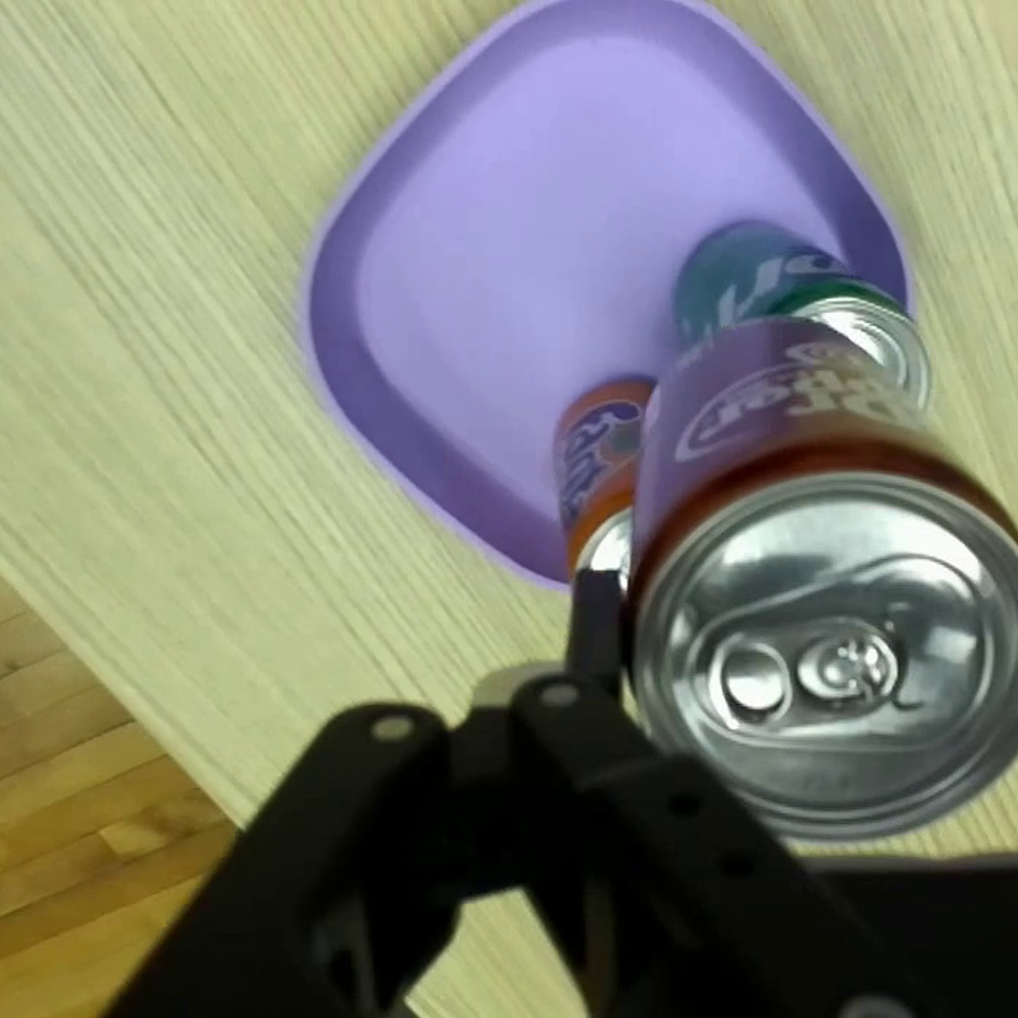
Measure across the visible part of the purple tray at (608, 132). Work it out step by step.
Real size ≈ 18.6 cm
Edges: (360, 439), (794, 89)
Apparent size = √((794 - 360)² + (439 - 89)²) = 558 px
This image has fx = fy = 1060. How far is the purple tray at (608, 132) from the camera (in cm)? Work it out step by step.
Distance from the camera = focal length · real size / apparent size = 1060 · 18.6 / 558 = 35.3 cm
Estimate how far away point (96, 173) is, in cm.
34.9
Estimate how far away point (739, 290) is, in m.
0.315
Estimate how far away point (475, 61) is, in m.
0.336
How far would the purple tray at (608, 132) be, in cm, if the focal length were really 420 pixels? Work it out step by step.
Distance from the camera = focal length · real size / apparent size = 420 · 18.6 / 558 = 14.0 cm
